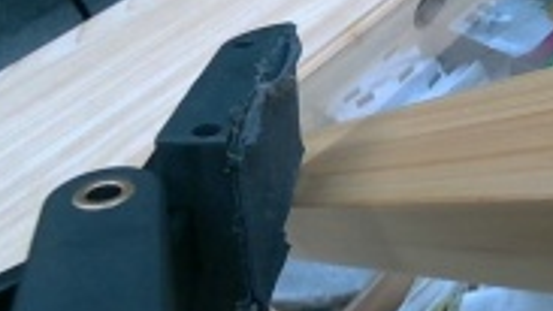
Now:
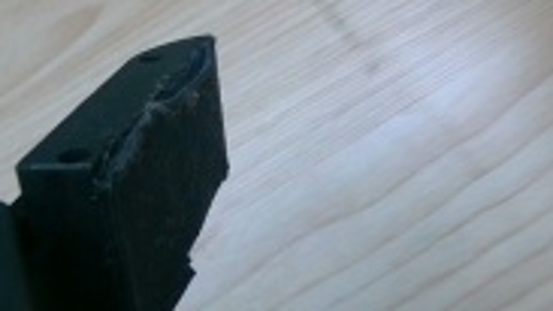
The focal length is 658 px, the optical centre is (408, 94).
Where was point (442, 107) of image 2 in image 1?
out of view
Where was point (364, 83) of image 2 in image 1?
out of view
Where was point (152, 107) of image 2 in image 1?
on the gripper
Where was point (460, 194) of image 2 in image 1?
out of view
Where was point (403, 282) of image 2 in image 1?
out of view
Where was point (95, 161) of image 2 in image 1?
on the gripper
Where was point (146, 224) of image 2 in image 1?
on the gripper
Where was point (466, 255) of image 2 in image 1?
out of view
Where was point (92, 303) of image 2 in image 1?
on the gripper
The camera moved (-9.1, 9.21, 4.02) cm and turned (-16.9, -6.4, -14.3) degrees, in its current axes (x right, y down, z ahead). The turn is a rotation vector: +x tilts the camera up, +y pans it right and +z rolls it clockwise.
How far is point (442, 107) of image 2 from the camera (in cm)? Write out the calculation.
Same point in image 1: out of view, so can't triangulate
Depth ≈ 19.8 cm
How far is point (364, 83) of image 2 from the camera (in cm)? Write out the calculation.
Same point in image 1: out of view, so can't triangulate
Depth ≈ 20.3 cm
